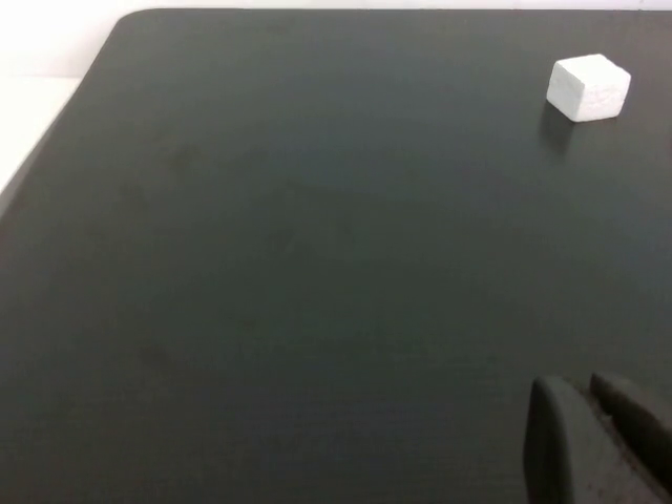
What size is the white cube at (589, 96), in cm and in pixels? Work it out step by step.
Actual size ≈ 4.3 cm
Endpoints: (584, 56), (592, 119)
Apparent size = √((592 - 584)² + (119 - 56)²) = 64 px
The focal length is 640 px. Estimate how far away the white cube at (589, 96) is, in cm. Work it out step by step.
Distance from the camera = focal length · actual size / apparent size = 640 · 4.3 / 64 = 43.0 cm
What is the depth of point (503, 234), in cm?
31.5
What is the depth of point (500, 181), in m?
0.353
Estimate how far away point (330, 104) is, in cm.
42.2
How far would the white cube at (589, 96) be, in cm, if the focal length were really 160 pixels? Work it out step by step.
Distance from the camera = focal length · actual size / apparent size = 160 · 4.3 / 64 = 10.8 cm
